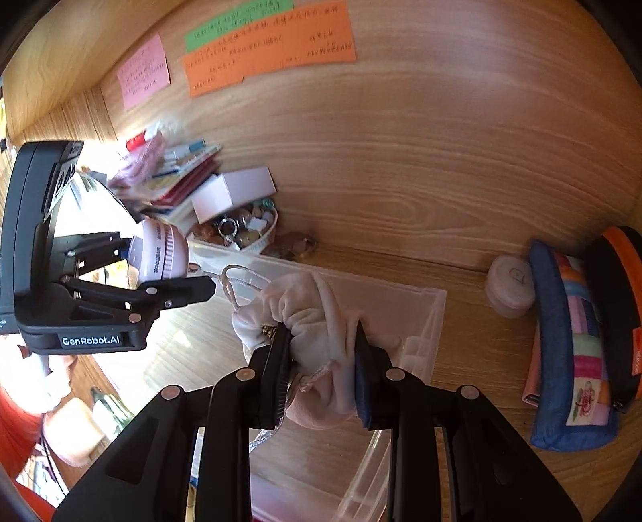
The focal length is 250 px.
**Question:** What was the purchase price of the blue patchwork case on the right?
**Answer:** The photo cannot show that.

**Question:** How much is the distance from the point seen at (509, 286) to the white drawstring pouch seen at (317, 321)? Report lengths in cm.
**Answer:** About 21.4 cm

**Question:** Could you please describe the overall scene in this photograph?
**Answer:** A black gripper holds a pale fabric pouch above a clear plastic bin on a wooden surface. Assorted small items and papers are gathered at the back left, while colourful cases lie on the right. Handwritten pink, green and orange notes are attached to the wooden panel behind them.

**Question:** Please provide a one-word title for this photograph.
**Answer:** Gripping

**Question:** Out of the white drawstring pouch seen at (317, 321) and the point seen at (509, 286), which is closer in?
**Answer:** The white drawstring pouch

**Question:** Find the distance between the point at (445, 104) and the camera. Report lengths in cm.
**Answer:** About 15.7 cm

